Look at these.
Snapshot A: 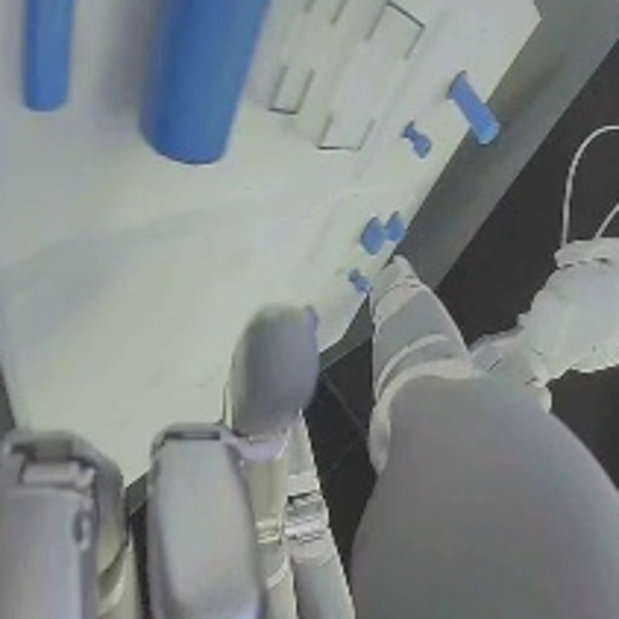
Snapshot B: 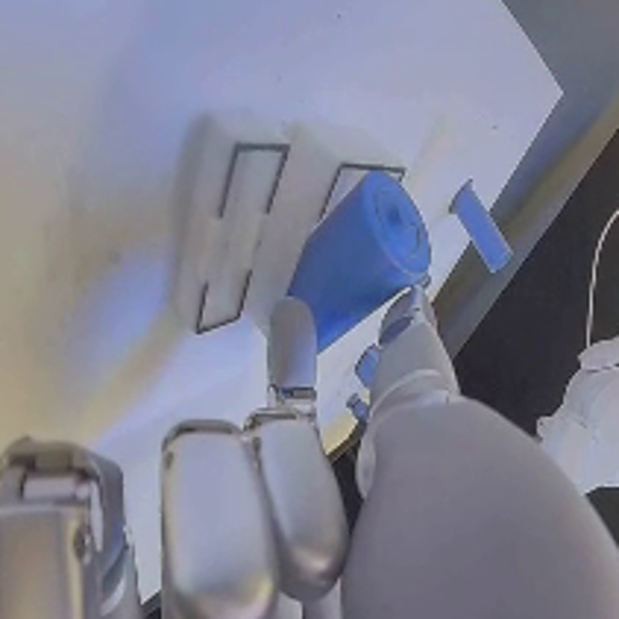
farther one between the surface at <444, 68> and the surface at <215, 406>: surface at <215, 406>
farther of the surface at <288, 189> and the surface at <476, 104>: surface at <476, 104>
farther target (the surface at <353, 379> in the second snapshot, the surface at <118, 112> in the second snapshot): surface at <353, 379> in the second snapshot
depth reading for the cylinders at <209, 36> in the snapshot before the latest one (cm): 11.0
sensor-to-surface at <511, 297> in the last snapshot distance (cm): 66.3
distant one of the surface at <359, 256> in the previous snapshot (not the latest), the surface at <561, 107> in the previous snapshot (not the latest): surface at <561, 107> in the previous snapshot (not the latest)
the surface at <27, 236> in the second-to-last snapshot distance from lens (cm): 12.9
